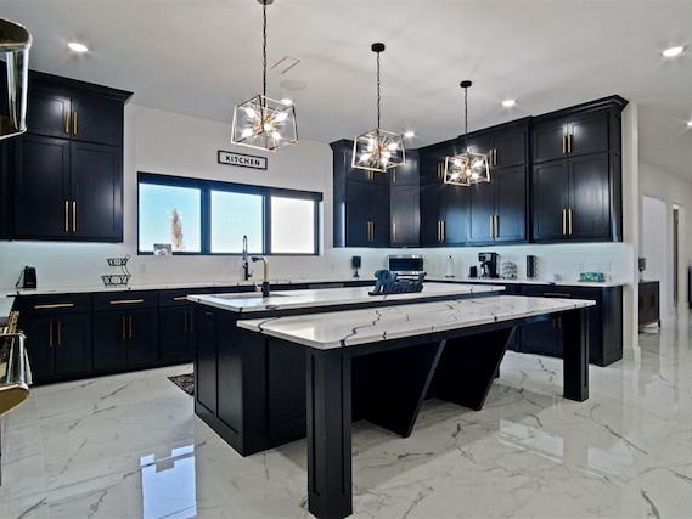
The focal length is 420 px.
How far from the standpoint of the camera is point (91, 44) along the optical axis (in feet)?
11.9

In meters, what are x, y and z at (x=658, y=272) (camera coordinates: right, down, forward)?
(6.29, 0.27, 8.29)

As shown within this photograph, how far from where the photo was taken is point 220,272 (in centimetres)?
566

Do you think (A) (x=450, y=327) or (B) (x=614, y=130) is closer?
(A) (x=450, y=327)

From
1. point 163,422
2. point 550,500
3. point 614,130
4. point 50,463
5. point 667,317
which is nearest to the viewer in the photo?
point 550,500

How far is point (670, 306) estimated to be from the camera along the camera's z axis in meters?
8.82

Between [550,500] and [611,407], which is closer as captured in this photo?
[550,500]

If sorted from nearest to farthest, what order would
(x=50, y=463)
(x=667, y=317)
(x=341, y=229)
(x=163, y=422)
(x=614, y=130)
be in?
(x=50, y=463), (x=163, y=422), (x=614, y=130), (x=341, y=229), (x=667, y=317)

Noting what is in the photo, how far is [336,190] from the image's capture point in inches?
262

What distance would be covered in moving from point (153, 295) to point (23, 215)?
1.39m

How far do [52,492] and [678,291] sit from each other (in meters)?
11.4

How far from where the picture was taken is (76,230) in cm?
440

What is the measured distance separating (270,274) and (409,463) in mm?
4004

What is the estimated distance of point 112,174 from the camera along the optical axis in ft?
15.2

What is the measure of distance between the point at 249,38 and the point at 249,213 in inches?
112

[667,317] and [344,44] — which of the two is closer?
[344,44]

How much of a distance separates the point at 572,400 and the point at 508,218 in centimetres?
284

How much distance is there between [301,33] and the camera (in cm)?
340

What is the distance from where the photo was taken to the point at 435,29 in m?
3.33

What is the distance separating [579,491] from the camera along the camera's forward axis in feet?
7.06

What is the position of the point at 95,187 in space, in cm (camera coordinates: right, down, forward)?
(-263, -75, 452)

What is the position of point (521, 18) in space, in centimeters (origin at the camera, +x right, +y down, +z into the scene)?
(133, -183, 317)

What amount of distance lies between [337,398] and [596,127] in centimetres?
465
